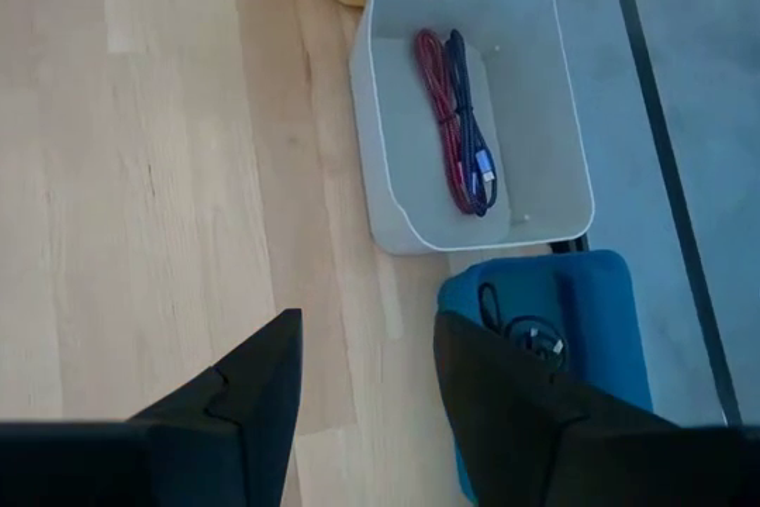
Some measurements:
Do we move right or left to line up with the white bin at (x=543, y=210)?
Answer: Right
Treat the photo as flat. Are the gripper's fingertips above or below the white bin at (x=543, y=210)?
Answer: Below
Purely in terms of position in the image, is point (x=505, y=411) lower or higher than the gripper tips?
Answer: Lower
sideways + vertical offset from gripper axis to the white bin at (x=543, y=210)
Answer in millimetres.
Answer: Right 151 millimetres and down 36 millimetres
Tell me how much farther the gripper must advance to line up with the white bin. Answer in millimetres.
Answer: 237 millimetres
